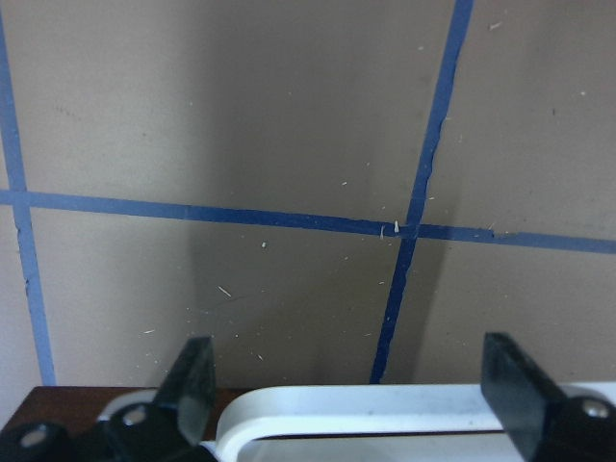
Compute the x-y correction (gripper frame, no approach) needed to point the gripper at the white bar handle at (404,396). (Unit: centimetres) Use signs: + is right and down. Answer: [2.7, 4.1]
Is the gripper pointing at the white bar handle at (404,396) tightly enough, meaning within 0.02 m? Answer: no
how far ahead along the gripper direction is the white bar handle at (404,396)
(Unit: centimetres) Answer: 3.0
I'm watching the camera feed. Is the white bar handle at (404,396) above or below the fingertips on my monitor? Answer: below
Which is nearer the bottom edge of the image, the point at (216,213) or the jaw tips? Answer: the jaw tips
